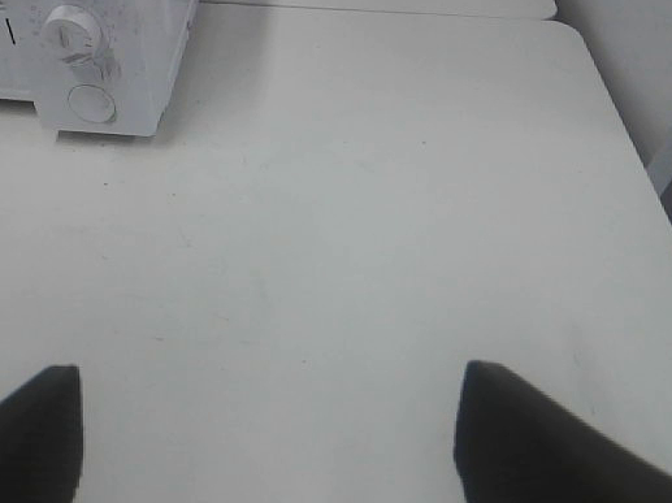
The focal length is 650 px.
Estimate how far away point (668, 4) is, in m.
0.568
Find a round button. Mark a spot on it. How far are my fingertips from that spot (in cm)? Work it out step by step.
Where the fingertips would meet: pixel (270, 409), depth: about 12.0 cm
Round button: pixel (92, 104), depth: about 50.7 cm
Ahead = object depth - fingertip depth = 50.7 - 12.0 = 38.7 cm
Right of the fingertips: about -13.8 cm
Down from the fingertips: about -13.7 cm
Straight-line distance = sqrt(ahead^2 + right^2 + down^2) = sqrt(38.7^2 + (-13.8)^2 + (-13.7)^2) = 43.3 cm
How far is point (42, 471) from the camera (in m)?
0.099
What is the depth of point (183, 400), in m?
0.389
